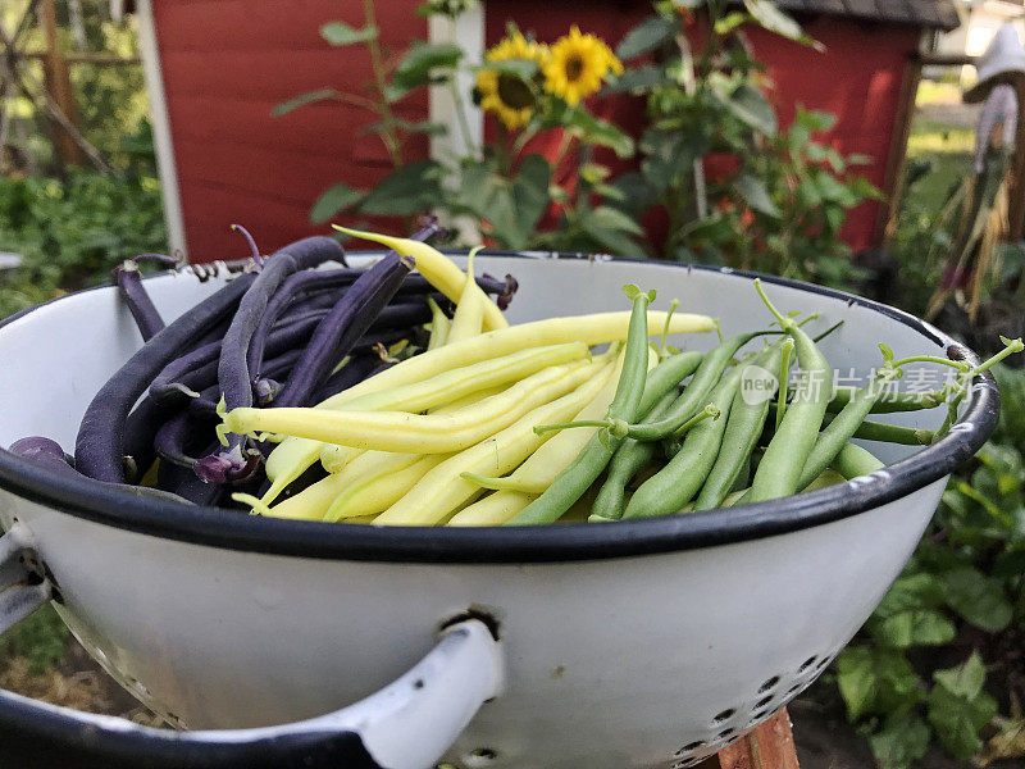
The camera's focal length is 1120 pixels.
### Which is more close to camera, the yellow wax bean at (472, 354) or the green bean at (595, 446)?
The green bean.

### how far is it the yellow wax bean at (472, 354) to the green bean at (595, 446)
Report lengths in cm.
7.4 cm.

